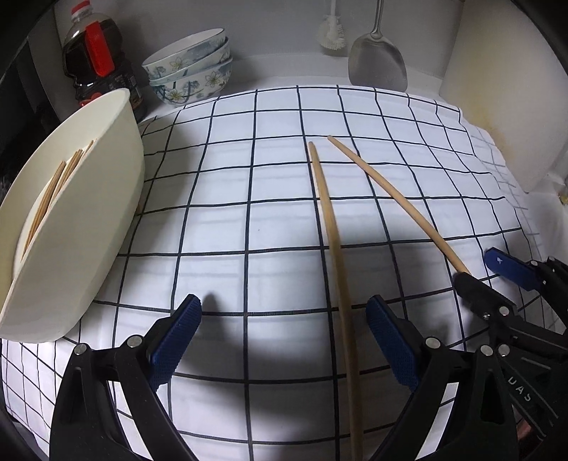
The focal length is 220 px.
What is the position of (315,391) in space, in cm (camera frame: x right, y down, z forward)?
(1.7, 8.1, 9.3)

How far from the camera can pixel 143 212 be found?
154 millimetres

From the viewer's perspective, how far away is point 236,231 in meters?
0.142

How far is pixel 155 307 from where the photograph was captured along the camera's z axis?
0.381ft

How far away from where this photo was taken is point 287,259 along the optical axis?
5.17 inches

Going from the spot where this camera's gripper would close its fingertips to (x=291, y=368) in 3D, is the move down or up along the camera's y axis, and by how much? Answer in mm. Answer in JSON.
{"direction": "down", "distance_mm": 35}

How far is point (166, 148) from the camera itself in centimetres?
19.0

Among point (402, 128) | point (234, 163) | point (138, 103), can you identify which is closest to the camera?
point (234, 163)

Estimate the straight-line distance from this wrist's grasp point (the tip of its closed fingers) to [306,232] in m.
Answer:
0.042

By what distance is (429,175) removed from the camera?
0.539 feet

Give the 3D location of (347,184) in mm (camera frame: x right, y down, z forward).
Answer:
(49, -41, 160)

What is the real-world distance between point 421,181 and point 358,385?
0.549 feet

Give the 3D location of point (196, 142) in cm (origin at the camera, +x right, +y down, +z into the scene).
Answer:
(-8.8, -9.5, 19.2)

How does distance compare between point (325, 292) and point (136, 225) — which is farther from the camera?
point (136, 225)

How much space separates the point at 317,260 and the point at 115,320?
0.145 meters

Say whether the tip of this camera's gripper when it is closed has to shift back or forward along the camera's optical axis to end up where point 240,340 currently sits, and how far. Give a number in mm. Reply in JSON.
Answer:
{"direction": "back", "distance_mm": 22}

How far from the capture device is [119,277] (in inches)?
4.91

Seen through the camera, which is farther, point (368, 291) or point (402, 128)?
point (402, 128)

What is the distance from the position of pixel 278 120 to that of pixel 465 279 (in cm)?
21.4

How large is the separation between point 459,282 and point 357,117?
0.187m

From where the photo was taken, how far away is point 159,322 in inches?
3.12

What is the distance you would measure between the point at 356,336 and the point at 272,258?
0.222ft

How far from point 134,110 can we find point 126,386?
0.351 m

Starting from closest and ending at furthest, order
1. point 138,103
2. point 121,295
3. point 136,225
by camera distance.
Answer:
point 121,295 → point 136,225 → point 138,103

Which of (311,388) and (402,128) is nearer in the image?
(311,388)

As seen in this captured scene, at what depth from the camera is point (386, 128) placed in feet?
0.642

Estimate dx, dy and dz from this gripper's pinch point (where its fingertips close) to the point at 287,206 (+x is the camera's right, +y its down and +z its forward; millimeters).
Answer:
(3, -56, 20)
